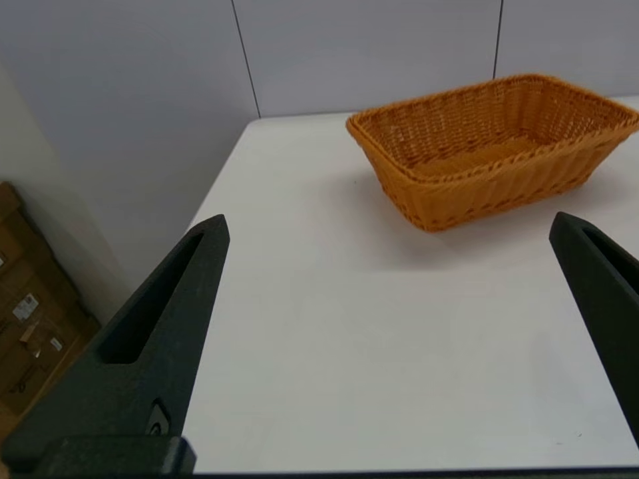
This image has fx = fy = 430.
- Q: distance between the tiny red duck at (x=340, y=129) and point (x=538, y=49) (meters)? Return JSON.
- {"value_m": null}
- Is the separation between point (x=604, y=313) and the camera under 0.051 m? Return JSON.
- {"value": false}
